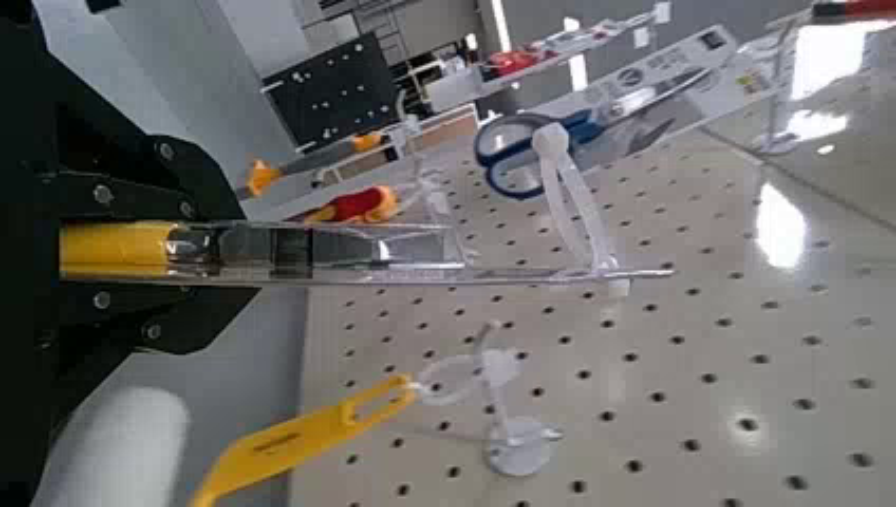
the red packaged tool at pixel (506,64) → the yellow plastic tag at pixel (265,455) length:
40 centimetres.
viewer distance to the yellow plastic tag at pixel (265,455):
19 centimetres.
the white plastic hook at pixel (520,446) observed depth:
24 centimetres.
